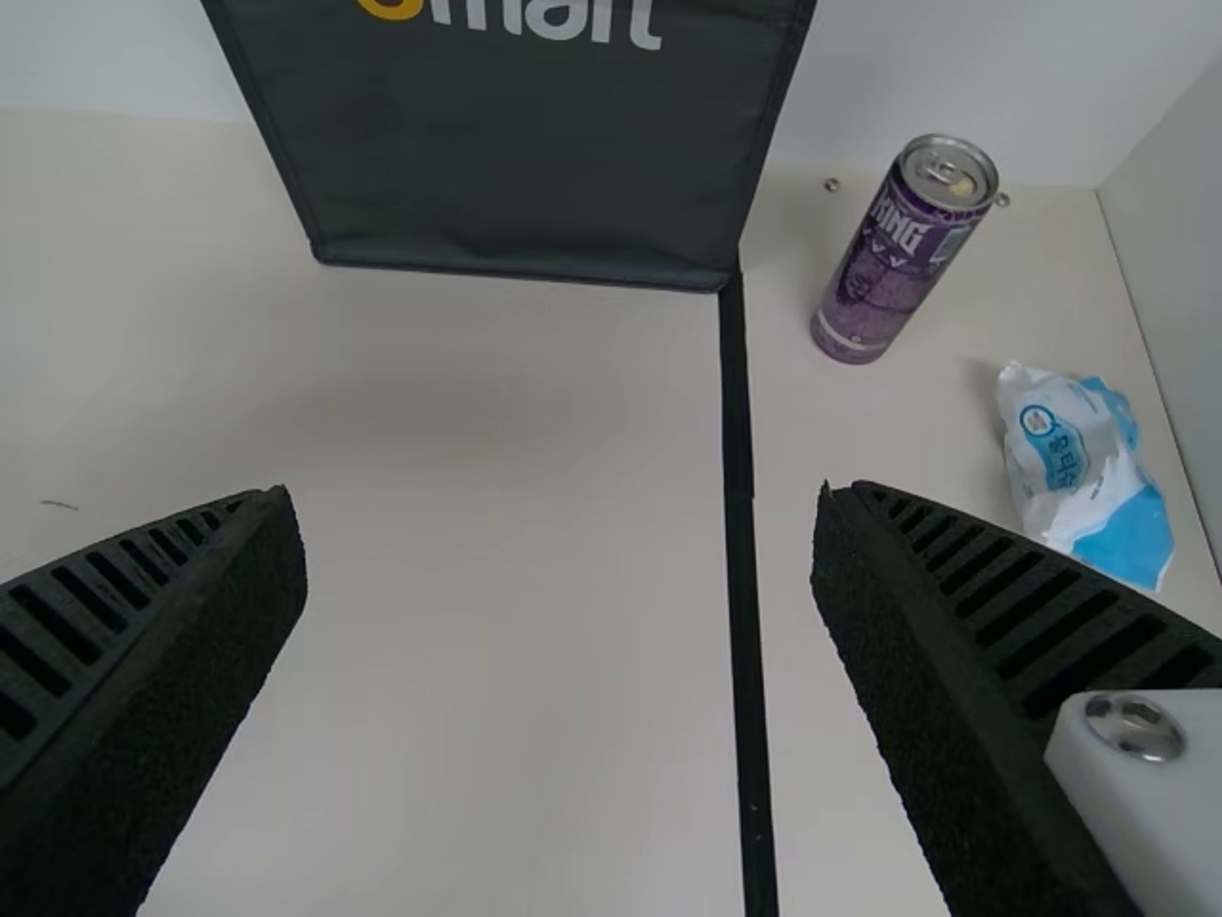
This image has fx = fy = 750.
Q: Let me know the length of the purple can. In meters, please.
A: I'd put the purple can at 0.157 meters.
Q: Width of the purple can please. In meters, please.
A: 0.056 meters, roughly.
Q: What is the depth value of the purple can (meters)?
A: 0.419 meters, roughly.
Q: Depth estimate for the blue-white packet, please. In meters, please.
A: About 0.441 meters from the camera.
